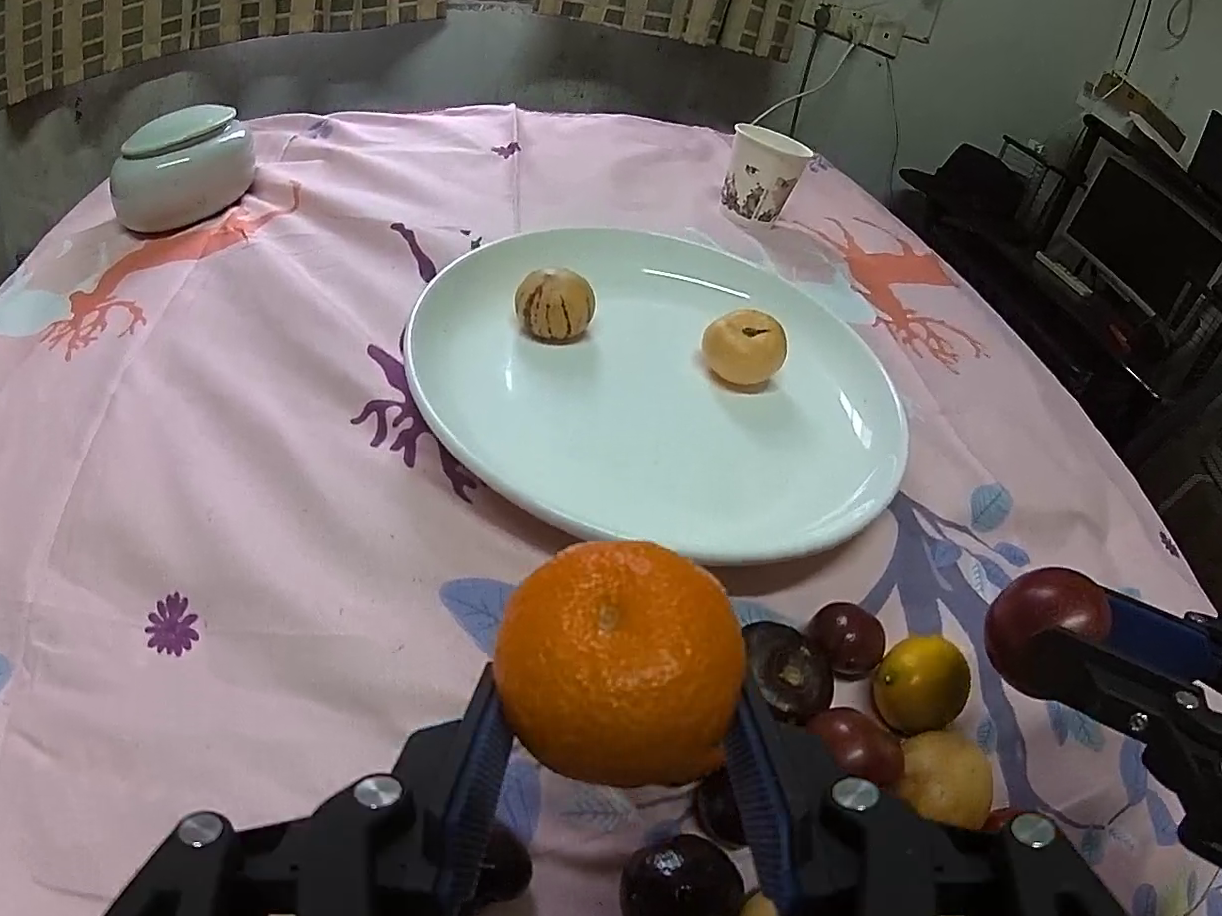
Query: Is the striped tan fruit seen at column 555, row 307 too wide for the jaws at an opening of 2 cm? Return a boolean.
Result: true
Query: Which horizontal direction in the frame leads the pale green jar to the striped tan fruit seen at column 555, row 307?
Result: right
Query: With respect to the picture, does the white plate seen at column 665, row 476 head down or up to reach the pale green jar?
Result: up
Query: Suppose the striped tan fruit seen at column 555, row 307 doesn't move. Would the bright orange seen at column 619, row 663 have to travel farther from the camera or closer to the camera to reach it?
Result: farther
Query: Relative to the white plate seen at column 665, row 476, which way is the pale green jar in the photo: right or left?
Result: left
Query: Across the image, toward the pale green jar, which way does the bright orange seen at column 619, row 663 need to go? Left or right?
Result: left
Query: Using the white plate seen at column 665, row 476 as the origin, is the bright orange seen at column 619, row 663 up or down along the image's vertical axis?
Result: down
